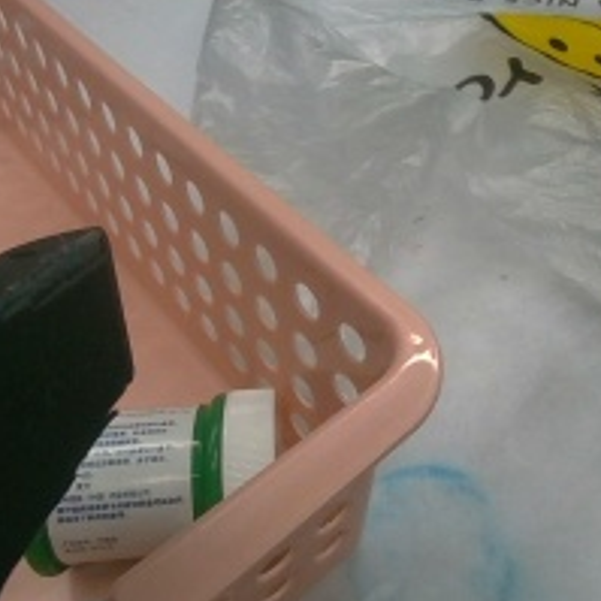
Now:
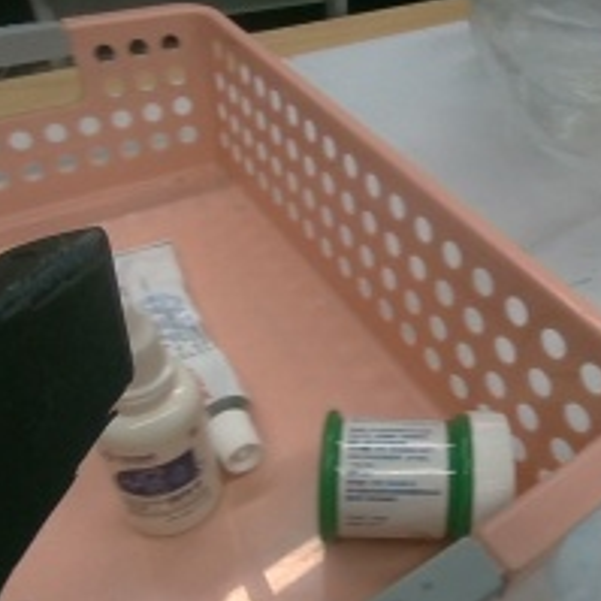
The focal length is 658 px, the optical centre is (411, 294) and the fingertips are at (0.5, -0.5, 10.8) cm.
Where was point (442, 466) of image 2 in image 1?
[184, 467]
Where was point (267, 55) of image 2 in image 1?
out of view
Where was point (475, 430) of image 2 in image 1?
[227, 416]
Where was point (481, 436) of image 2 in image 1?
[235, 423]
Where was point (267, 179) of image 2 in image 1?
[25, 126]
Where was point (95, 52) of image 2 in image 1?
out of view
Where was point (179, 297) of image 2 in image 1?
out of view
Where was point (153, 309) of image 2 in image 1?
out of view
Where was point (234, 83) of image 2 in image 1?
out of view
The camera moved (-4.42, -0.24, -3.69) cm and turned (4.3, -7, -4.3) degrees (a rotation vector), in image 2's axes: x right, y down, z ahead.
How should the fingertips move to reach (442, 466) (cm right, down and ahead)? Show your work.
Same point in image 1: (184, 467)
Lens distortion: small
Corrected for the turn = (184, 467) rotated by (-4.3, 7, 4.3) degrees = (253, 499)
Disparity in x = 253 - 442 = -189 px
Pixels from centre = 253 - 411 = -158 px
Depth = (focal length * move right - pixels from centre * move ahead) / disparity = (658 * (-4.42) - (-158) * (-3.69)) / (-189) = (-2908.36 - 583.02) / (-189) = -3491.38 / (-189) = 18.5 cm
Right of the camera = (x - centre x) * depth / focal length = (442 - 411) * 18.5 / 658 = 0.9 cm
Down from the camera = (y - centre y) * depth / focal length = (466 - 294) * 18.5 / 658 = 4.8 cm
From the fingertips = (right, down, depth) - fingertips = (0.9, 4.8, 18.5) - (0.5, -0.5, 10.8) = (0.4, 5.3, 7.7) cm
If I closed now, would that point be between the fingertips? no
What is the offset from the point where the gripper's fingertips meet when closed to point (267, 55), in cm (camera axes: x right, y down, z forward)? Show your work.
Same point in image 1: out of view, so can't triangulate
Estimated depth: about 27.3 cm
Right of the camera = (x - centre x) * depth / focal length = (267 - 411) * 27.3 / 658 = -6.0 cm
Down from the camera = (y - centre y) * depth / focal length = (55 - 294) * 27.3 / 658 = -9.9 cm
From the fingertips = (right, down, depth) - fingertips = (-6.0, -9.9, 27.3) - (0.5, -0.5, 10.8) = (-6.5, -9.4, 16.5) cm
If I closed now, would that point be between the fingertips? no
